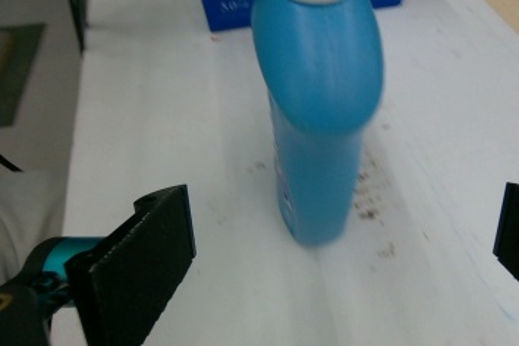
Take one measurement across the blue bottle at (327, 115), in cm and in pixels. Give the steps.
Physical span: about 4.4 cm
Edges: (273, 124), (374, 109)
Apparent span = sqrt((374 - 273)^2 + (124 - 109)^2) = 102 px
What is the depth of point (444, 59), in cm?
36.0
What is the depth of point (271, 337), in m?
0.214
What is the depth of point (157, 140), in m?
0.297
